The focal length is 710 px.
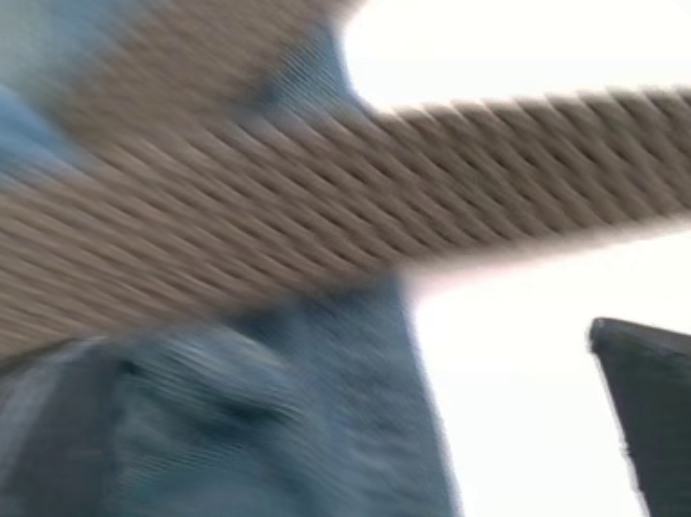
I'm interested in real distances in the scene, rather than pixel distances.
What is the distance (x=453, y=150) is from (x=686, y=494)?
69mm

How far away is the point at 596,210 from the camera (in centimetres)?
13.1

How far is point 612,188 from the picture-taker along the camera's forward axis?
0.425ft

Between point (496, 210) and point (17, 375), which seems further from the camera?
point (496, 210)

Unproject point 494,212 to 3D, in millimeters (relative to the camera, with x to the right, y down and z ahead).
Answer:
(27, -8, 130)

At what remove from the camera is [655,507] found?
9.2 centimetres

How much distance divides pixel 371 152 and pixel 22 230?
63 millimetres

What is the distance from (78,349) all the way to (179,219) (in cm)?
4.4

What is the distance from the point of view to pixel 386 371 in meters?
0.135

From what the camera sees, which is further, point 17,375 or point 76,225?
point 76,225

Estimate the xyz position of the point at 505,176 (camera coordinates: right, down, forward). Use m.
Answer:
(0.028, -0.015, 0.129)

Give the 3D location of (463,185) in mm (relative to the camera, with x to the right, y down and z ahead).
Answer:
(21, -13, 129)

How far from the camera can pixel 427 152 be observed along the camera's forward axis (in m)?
0.127

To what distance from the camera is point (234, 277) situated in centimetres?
12.8

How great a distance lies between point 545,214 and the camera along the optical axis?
13.1cm

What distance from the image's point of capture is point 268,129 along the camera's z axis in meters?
0.124

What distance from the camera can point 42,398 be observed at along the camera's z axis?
0.225 feet

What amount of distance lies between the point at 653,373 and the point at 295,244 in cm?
6.4
